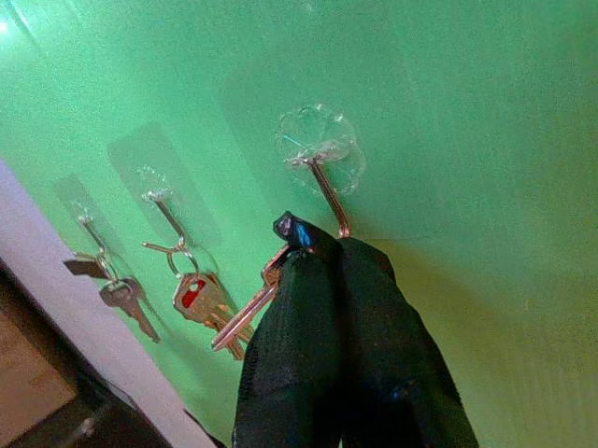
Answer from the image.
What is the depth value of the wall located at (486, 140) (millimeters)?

72 mm

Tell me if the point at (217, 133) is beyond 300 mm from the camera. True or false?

false

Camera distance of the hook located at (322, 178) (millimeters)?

98 mm

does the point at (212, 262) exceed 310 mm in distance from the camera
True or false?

false

